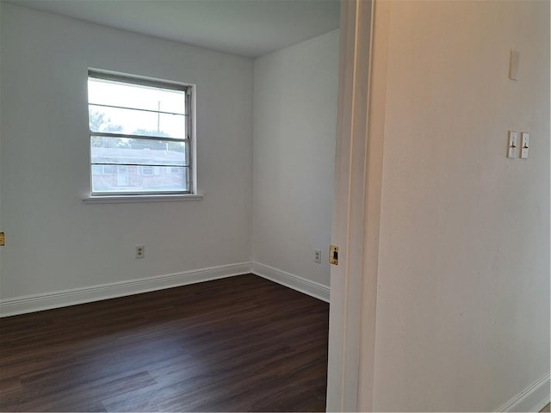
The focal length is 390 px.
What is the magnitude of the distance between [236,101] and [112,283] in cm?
216

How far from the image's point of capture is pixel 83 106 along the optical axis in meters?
3.18

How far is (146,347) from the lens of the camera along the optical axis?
2.52m

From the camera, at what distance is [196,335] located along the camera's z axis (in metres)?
2.71

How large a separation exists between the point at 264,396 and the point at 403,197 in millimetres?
1355

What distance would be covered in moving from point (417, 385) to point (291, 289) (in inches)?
96.1

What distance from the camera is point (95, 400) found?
1936 millimetres

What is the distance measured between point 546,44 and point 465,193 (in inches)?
33.8

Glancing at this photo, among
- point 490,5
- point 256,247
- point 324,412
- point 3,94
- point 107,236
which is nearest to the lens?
point 490,5

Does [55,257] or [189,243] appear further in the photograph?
[189,243]

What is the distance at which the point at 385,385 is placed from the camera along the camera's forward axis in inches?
49.3

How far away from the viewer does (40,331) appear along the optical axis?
2.72m

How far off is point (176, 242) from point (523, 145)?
302 cm

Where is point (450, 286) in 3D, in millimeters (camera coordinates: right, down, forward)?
(652, 296, 1440)

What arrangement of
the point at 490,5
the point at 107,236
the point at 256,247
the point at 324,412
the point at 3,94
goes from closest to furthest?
1. the point at 490,5
2. the point at 324,412
3. the point at 3,94
4. the point at 107,236
5. the point at 256,247

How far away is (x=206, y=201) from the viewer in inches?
156

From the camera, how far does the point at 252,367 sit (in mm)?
2273

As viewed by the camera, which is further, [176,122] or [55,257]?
[176,122]

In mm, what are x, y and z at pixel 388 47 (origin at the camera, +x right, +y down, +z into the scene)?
(323, -453, 1104)

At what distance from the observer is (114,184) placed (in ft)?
11.4

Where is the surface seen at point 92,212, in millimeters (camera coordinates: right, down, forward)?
(-1561, 55, 3303)

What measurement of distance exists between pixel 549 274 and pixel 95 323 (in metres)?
2.91

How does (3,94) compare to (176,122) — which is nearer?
(3,94)
